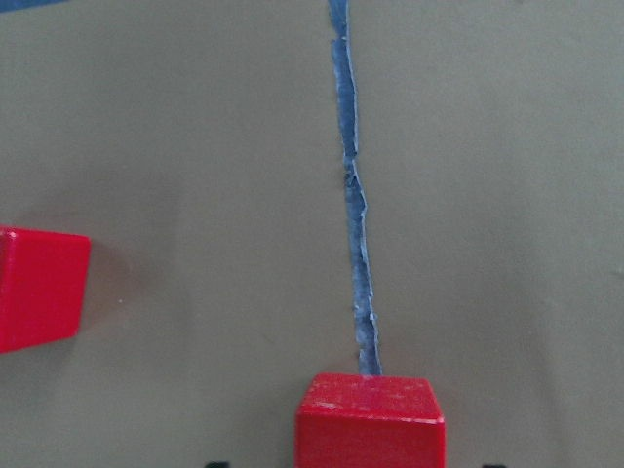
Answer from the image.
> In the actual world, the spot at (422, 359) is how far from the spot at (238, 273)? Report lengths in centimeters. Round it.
~9 centimeters
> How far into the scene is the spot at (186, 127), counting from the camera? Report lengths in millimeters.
Somewhere near 217 millimeters.
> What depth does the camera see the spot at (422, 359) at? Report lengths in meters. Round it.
Depth: 0.19 meters.
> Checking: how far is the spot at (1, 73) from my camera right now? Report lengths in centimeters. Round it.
It's roughly 23 centimeters from the lens.
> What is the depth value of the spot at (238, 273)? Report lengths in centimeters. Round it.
Close to 21 centimeters.
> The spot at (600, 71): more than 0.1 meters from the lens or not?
Yes
